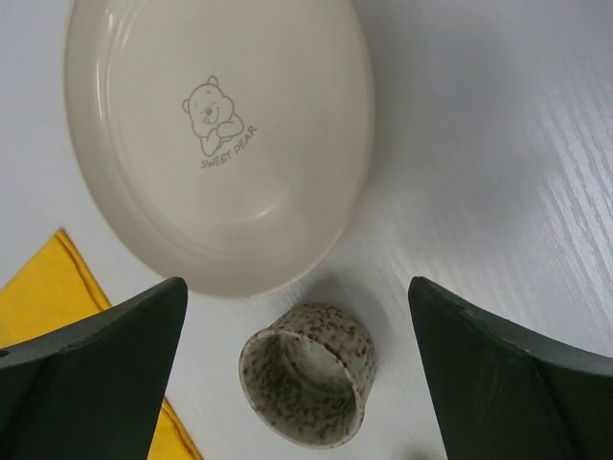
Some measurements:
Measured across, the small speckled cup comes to 7 centimetres.
